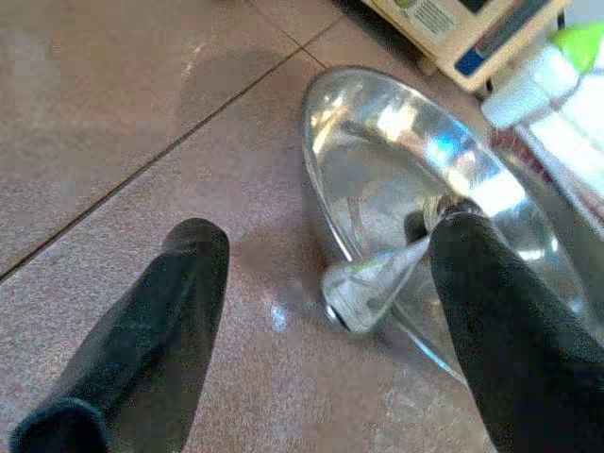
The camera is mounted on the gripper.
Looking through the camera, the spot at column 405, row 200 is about 22 centimetres away.
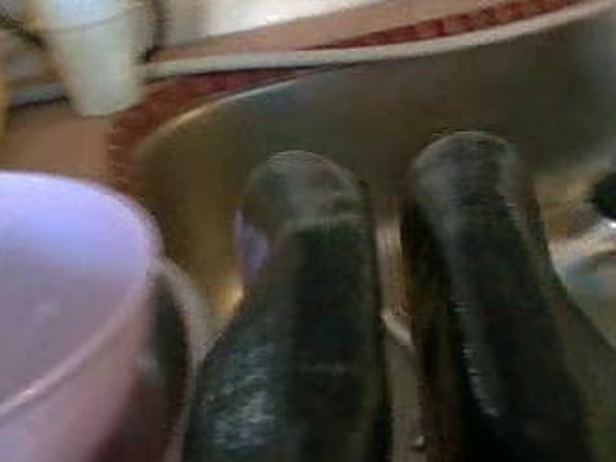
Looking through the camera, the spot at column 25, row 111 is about 45 centimetres away.
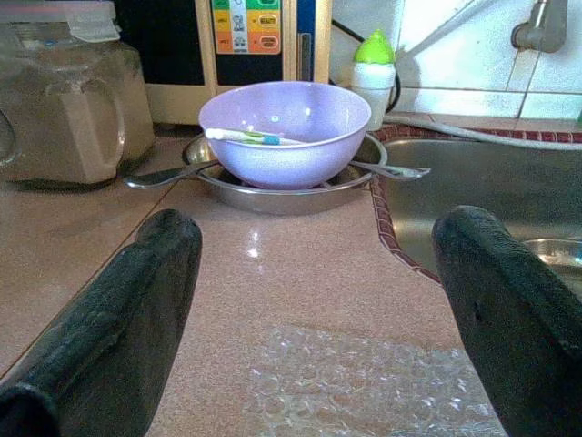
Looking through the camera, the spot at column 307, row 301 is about 21 centimetres away.
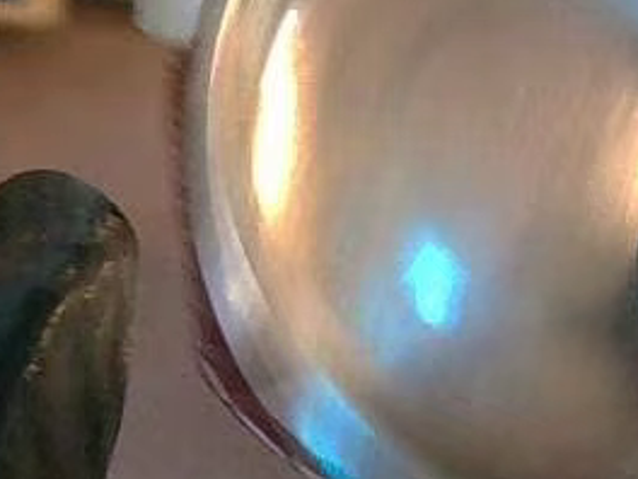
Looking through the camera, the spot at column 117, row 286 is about 9 centimetres away.
